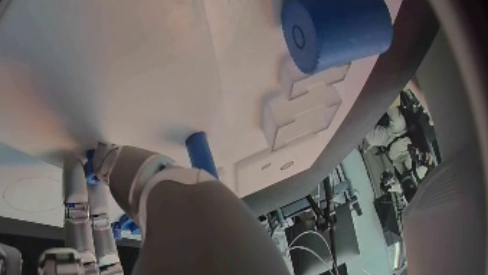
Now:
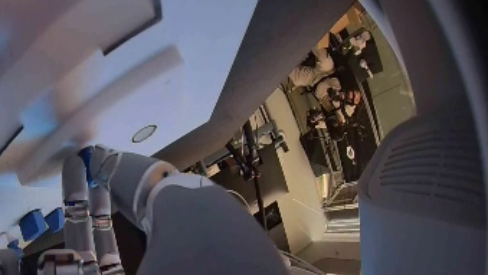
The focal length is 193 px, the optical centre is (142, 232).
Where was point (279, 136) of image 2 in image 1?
[354, 196]
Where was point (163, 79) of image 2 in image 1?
[308, 141]
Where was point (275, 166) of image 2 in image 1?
[349, 227]
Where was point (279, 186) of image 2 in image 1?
[351, 247]
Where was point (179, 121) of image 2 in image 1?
[298, 164]
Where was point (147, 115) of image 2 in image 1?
[293, 156]
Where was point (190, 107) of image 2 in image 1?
[307, 156]
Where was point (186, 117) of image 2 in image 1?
[302, 162]
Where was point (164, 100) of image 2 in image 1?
[302, 150]
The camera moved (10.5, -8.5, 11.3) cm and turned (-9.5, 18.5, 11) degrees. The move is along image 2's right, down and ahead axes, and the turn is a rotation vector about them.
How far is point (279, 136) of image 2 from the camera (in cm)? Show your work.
In image 1: (354, 196)
Lens distortion: too large to triangulate
Depth by eye ≈ 109.7 cm
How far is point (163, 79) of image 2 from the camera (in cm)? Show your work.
In image 1: (308, 141)
Lens distortion: too large to triangulate
Depth by eye ≈ 9.3 cm
